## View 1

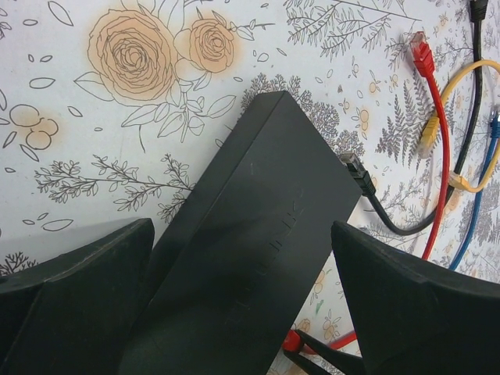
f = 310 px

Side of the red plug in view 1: right.
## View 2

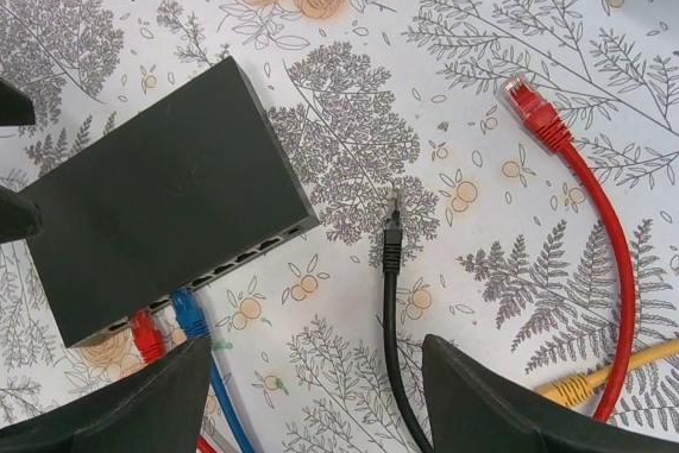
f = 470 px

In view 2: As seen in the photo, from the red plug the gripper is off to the left.
